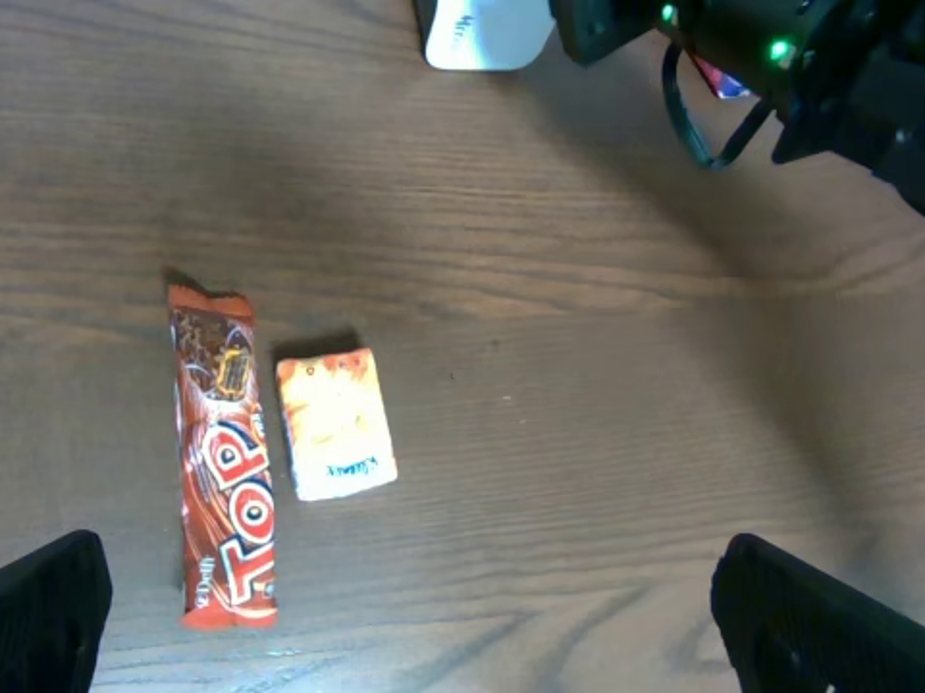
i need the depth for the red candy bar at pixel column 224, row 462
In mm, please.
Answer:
322 millimeters.
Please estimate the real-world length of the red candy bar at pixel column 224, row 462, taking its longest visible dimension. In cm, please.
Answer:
17.3 centimeters.
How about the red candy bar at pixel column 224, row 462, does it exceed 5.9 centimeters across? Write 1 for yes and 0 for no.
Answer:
0
